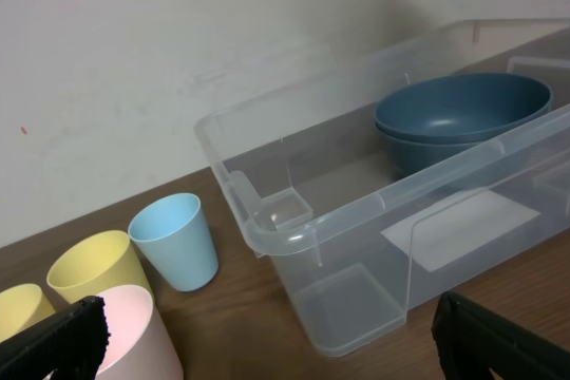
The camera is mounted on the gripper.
Does moving the pink cup at (139, 358) to where the yellow cup at (99, 254) is mean moving it farther from the camera or closer to the camera?
Options: farther | closer
farther
Relative to where the blue-grey bowl at (458, 109) is, is the pink cup at (139, 358) farther from the lens or closer to it?
Options: farther | closer
closer
is the pink cup at (139, 358) left of the gripper?
Options: Yes | No
Yes
To place the pink cup at (139, 358) at the blue-grey bowl at (458, 109), which direction across the image would it travel, left or right?
Options: left | right
right
Holding the camera still, in which sideways direction must the yellow cup at (99, 254) be moved to be centred in the image?
Options: left | right
right
in the photo, does the blue-grey bowl at (458, 109) have to go down or up to get to the pink cup at (139, 358)?
Options: up | down
down
